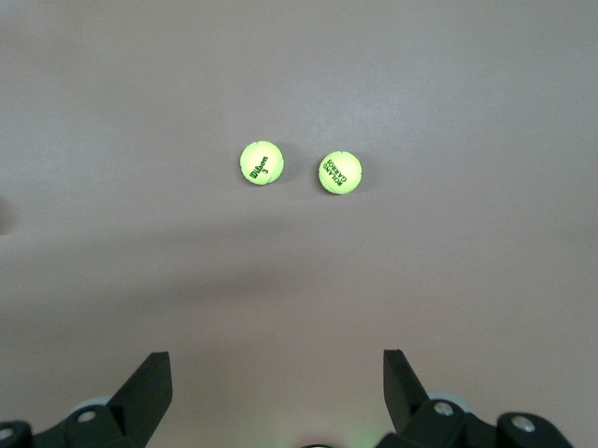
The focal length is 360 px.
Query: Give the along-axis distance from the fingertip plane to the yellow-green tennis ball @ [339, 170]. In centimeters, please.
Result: 40.2cm along the approach axis.
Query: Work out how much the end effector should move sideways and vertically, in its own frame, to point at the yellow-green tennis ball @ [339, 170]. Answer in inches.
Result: It's 2.9in right and 3.9in up in the gripper's frame.
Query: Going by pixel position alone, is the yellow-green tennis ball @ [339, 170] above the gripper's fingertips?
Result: Yes.
